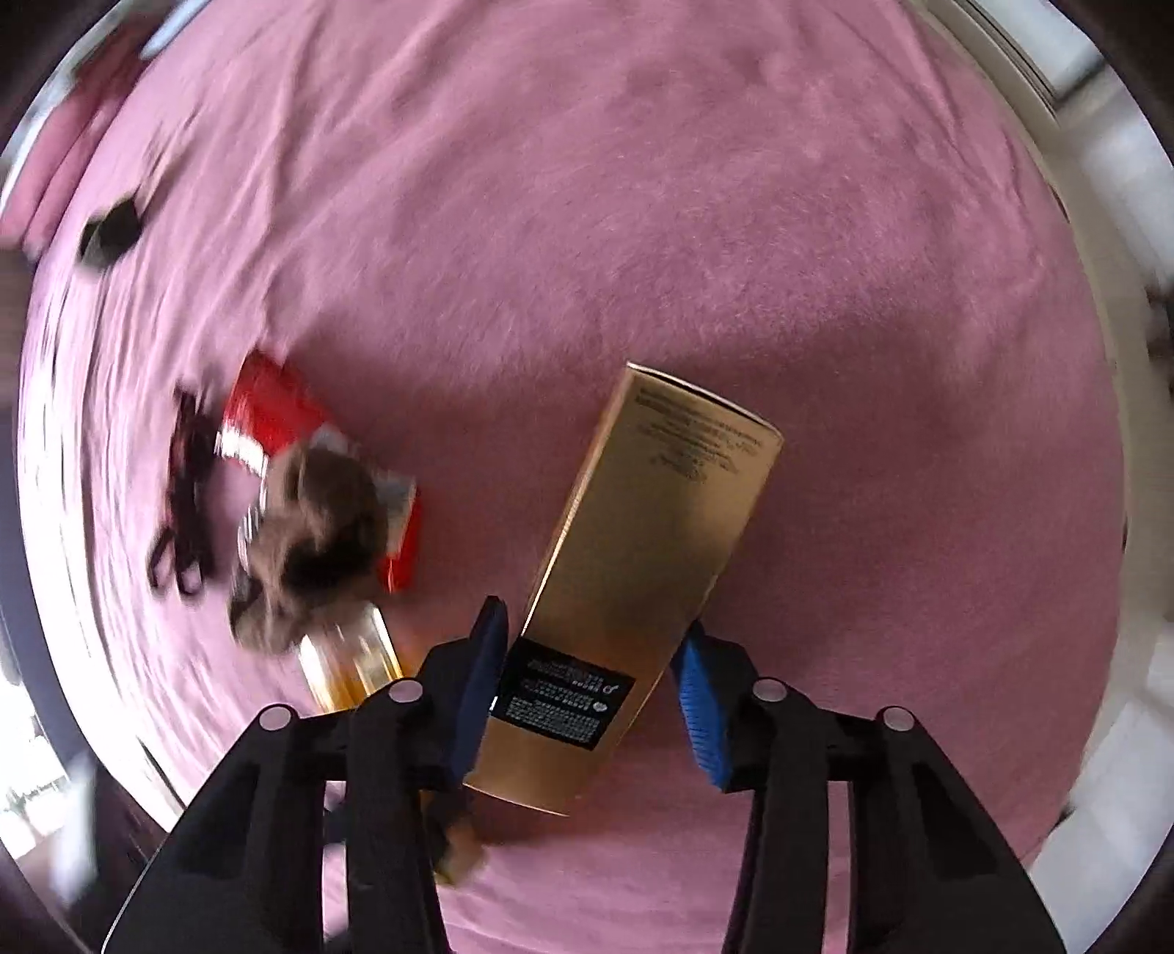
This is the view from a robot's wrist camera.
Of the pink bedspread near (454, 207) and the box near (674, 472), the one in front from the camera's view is the box.
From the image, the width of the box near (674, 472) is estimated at 1.4 inches.
